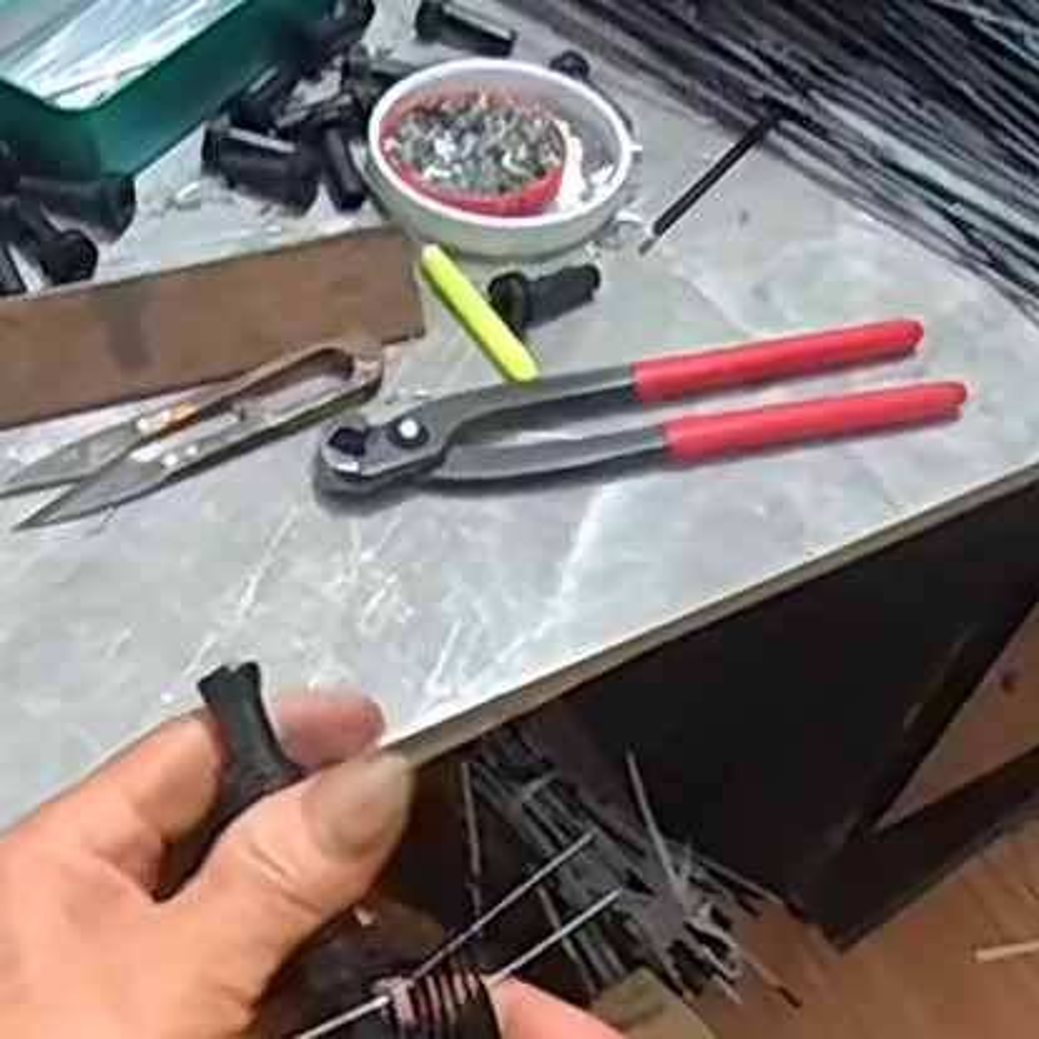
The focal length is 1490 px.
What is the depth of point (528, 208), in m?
0.52
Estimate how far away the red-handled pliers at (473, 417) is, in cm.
44.2
